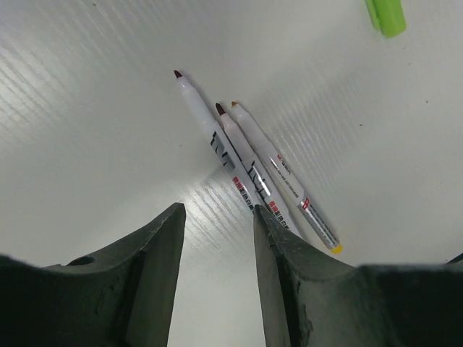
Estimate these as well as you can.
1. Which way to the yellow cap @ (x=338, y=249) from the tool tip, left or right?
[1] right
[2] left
1
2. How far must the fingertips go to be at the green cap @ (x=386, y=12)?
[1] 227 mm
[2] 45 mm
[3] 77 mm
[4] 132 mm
4
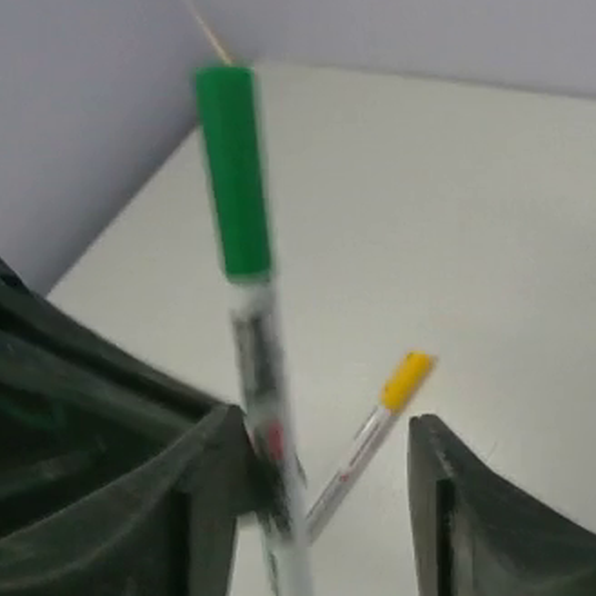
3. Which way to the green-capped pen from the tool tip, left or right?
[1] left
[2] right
1
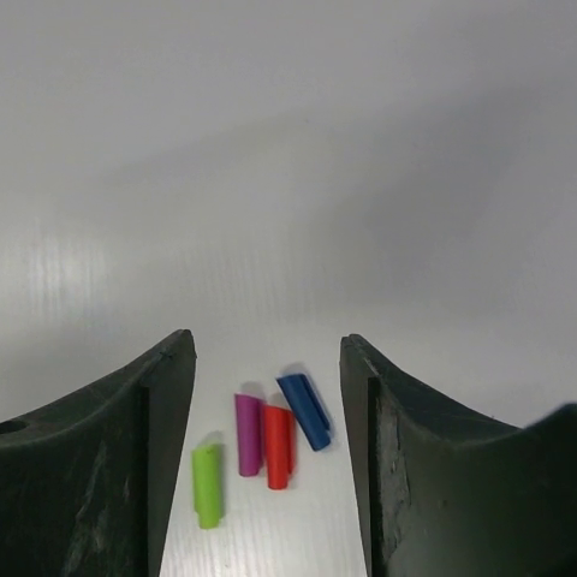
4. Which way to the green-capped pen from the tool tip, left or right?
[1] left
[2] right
1
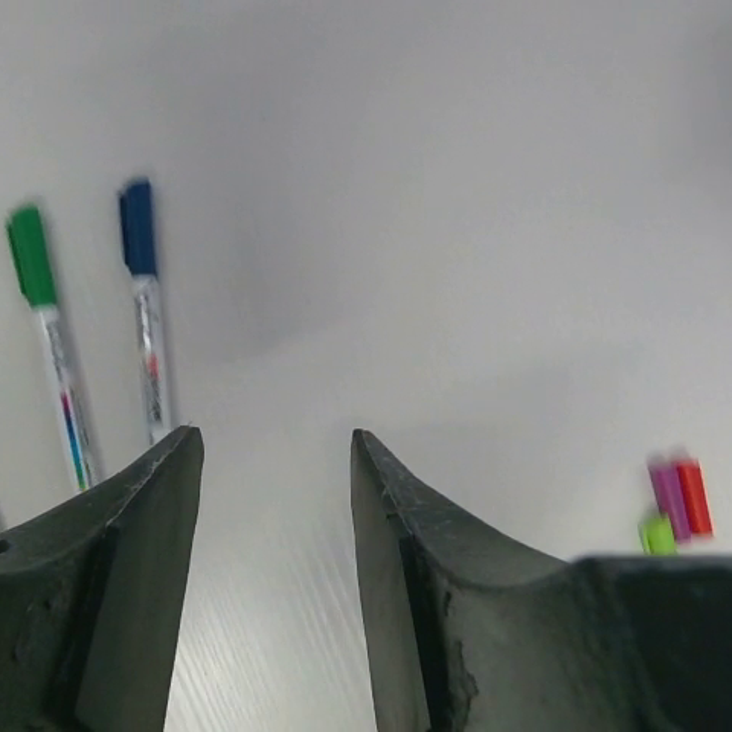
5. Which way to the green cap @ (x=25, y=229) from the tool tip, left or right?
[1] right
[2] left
2
